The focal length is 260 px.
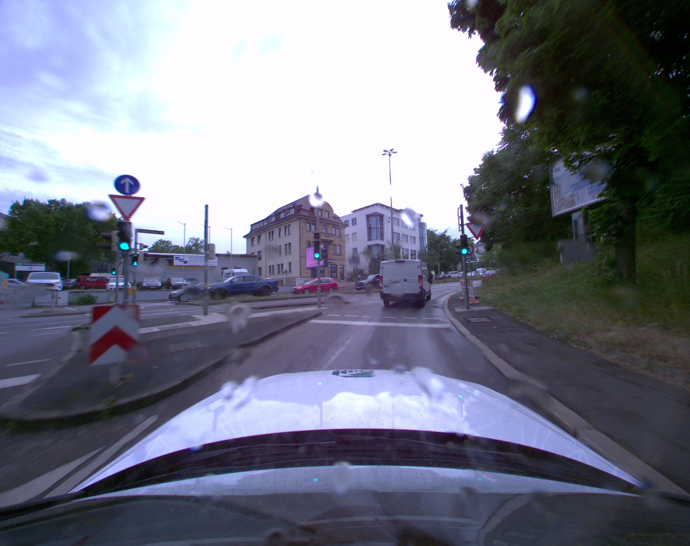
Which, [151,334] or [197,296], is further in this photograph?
[197,296]

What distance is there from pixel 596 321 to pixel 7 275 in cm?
4220

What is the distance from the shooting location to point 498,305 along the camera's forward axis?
9474 millimetres

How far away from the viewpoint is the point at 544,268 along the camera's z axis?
44.3 feet

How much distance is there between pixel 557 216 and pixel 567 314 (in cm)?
1061

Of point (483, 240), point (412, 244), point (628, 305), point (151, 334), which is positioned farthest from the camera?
point (412, 244)

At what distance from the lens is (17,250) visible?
4229cm

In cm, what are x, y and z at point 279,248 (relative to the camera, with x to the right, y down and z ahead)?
(-1267, -401, 4644)

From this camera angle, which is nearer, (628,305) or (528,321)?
(628,305)

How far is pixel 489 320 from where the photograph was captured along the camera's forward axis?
7.54 meters

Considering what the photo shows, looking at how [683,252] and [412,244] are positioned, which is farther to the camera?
[412,244]

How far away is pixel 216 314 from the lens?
1008 cm

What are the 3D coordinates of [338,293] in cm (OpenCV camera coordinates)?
(-91, 178, 2084)

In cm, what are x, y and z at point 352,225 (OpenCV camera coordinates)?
(64, -1042, 5966)

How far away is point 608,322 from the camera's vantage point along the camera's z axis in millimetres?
4994

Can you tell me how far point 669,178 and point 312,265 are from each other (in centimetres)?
2955

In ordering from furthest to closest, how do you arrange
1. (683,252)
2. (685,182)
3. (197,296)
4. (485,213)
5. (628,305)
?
(485,213)
(197,296)
(685,182)
(683,252)
(628,305)

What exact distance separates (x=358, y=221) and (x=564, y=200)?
47.0m

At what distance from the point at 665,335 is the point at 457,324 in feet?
12.8

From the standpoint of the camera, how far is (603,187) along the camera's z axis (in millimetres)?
5962

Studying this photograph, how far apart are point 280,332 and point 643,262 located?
10.1m

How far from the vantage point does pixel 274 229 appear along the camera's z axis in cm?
4768

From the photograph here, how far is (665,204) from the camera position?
25.9ft
